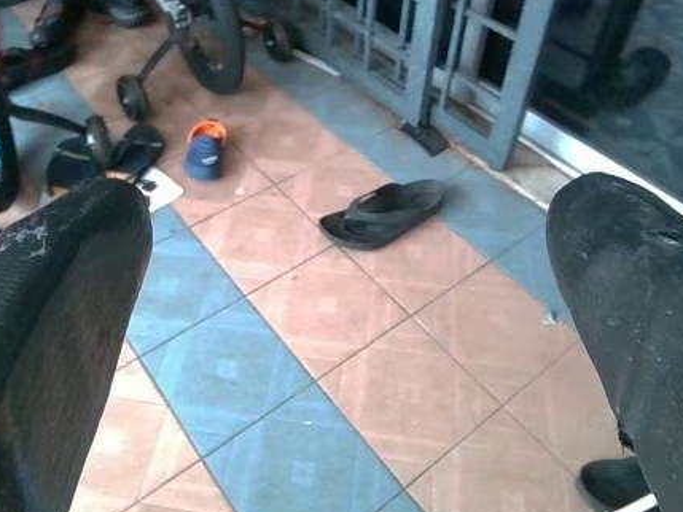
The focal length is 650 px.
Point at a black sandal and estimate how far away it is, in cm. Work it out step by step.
Position in the image: (386, 215)
Edge pixels: (376, 189), (401, 235)
Apparent size = sqrt((401 - 376)^2 + (235 - 189)^2) = 52 px
Real size ≈ 9.9 cm
Distance from the camera = focal length * real size / apparent size = 650 * 9.9 / 52 = 123.8 cm
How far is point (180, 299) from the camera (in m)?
1.105
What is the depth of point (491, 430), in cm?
93.8
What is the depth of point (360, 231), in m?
1.180
